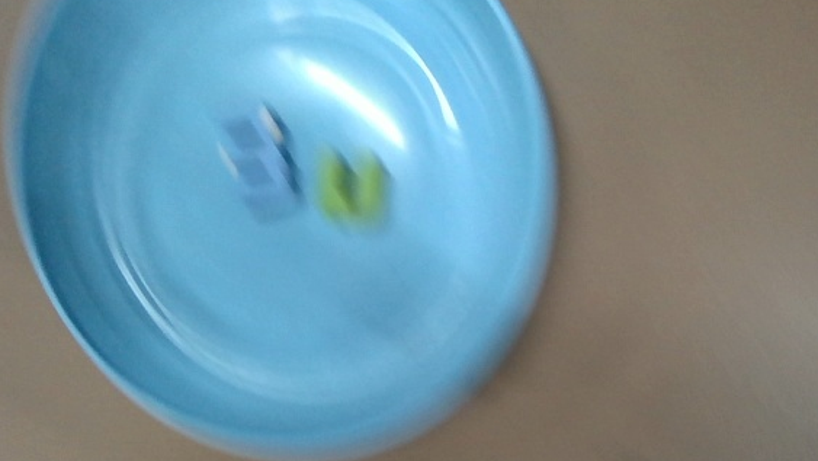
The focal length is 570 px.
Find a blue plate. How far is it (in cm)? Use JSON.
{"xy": [281, 159], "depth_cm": 21.2}
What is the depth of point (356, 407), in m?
0.22
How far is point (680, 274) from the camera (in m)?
0.21
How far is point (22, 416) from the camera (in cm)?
25.9
